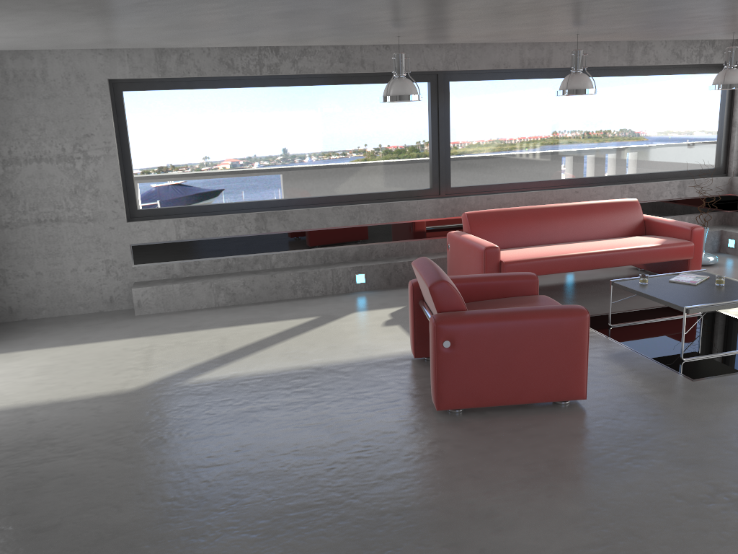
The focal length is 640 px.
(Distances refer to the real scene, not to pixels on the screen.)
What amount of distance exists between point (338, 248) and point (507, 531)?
495 centimetres

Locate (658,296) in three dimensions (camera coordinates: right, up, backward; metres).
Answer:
(2.37, -0.16, -5.24)

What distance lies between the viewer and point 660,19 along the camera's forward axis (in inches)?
213

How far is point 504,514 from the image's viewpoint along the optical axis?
3.15m

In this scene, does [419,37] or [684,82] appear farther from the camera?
[684,82]

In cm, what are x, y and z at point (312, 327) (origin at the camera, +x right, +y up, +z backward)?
(-55, -49, -619)

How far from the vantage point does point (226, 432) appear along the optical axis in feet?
13.6

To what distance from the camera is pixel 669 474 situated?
3.43 m

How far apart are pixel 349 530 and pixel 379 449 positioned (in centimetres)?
80

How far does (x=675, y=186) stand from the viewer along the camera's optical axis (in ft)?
28.3

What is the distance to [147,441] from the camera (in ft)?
13.3

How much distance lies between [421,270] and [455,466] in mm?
1475

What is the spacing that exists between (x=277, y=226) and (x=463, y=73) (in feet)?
9.38

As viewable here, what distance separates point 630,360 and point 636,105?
15.3 feet

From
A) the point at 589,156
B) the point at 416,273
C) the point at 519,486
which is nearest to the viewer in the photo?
the point at 519,486

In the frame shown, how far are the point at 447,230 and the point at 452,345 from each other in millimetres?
3970

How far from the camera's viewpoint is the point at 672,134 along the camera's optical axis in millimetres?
8606

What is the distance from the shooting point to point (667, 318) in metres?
5.98

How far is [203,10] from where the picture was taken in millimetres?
4055

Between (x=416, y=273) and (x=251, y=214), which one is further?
(x=251, y=214)

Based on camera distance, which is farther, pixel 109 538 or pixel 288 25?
pixel 288 25

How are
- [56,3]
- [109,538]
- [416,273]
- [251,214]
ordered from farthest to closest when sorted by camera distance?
[251,214] → [416,273] → [56,3] → [109,538]

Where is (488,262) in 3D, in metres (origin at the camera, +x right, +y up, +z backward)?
(1.19, 0.14, -6.35)
